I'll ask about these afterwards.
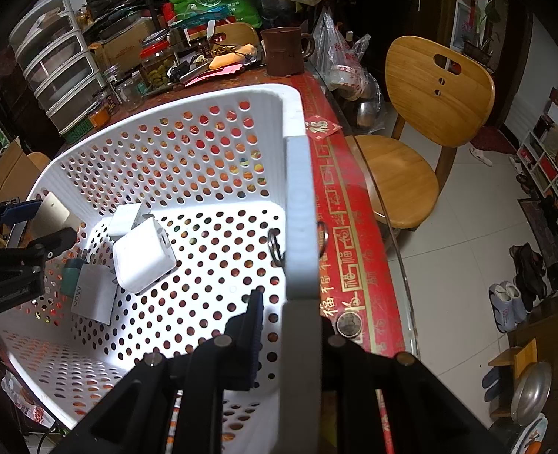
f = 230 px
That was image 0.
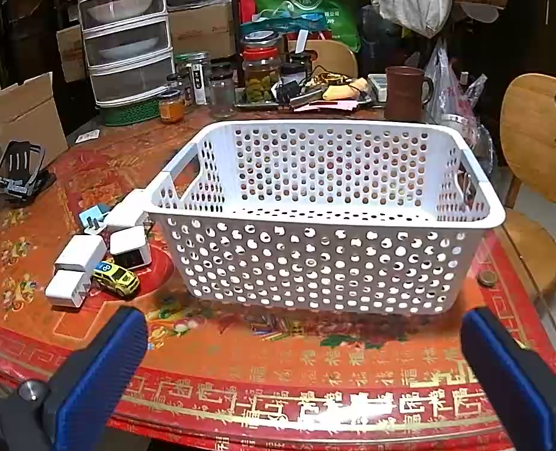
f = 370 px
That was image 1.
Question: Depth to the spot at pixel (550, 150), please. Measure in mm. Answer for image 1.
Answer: 849 millimetres or so.

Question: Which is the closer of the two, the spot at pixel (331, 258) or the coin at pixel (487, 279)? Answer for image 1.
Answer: That's the spot at pixel (331, 258).

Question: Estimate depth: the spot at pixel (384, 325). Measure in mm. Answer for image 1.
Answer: Roughly 338 millimetres.

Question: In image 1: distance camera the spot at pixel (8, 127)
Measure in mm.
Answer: Roughly 598 millimetres from the viewpoint.

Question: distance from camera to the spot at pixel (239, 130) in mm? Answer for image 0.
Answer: The camera is 169 millimetres from the spot at pixel (239, 130).

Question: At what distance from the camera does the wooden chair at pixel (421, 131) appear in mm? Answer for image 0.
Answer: Roughly 657 millimetres from the viewpoint.

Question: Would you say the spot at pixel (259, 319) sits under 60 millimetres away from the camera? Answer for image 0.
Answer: no

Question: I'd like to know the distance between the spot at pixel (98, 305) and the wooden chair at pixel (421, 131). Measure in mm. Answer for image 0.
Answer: The distance is about 953 millimetres.

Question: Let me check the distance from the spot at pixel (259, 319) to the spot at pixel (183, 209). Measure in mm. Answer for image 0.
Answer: I'd say 179 millimetres.

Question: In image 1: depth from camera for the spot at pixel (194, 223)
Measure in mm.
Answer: About 299 millimetres from the camera.

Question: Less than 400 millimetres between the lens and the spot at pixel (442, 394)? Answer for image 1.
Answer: yes

